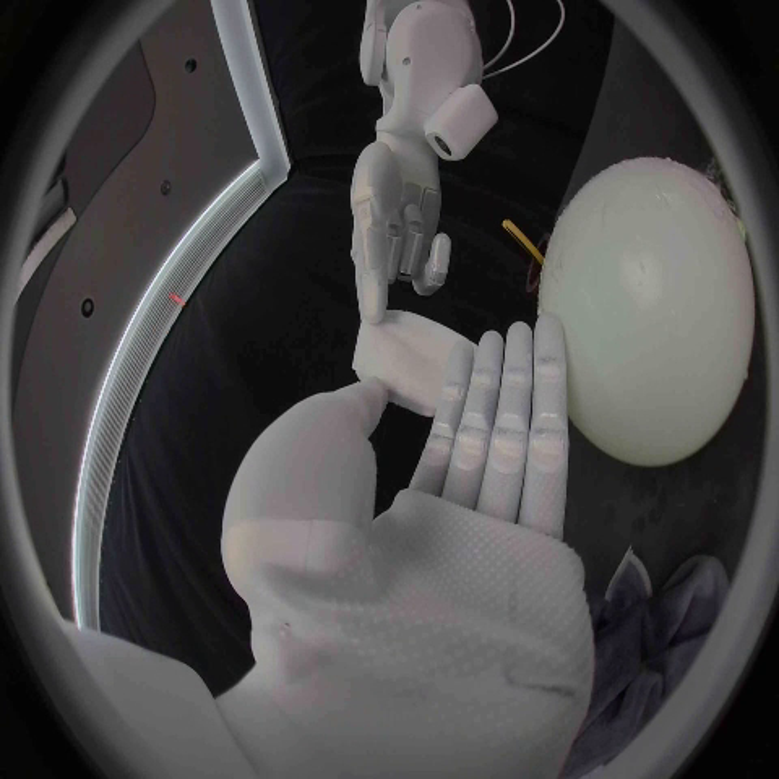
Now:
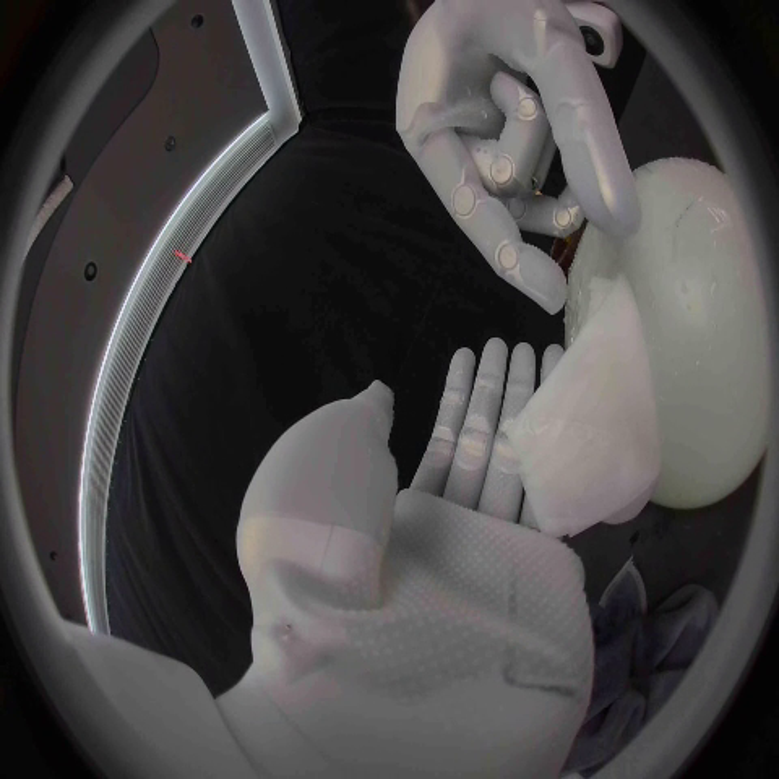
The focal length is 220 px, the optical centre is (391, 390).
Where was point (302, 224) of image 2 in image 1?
[293, 268]
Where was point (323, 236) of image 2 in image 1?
[313, 278]
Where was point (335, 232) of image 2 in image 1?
[324, 274]
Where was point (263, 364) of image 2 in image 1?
[258, 404]
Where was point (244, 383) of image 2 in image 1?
[240, 423]
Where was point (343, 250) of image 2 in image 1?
[332, 291]
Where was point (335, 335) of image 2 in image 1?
[327, 372]
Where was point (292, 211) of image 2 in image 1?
[283, 255]
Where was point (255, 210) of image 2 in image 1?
[247, 254]
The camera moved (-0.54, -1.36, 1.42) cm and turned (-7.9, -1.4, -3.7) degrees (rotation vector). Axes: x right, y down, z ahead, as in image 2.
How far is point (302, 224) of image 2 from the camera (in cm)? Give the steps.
Same point in image 1: (293, 268)
Lens distortion: too large to triangulate
Estimated depth ≈ 72.2 cm
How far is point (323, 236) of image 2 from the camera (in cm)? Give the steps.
Same point in image 1: (313, 278)
Lens distortion: too large to triangulate
Estimated depth ≈ 70.1 cm
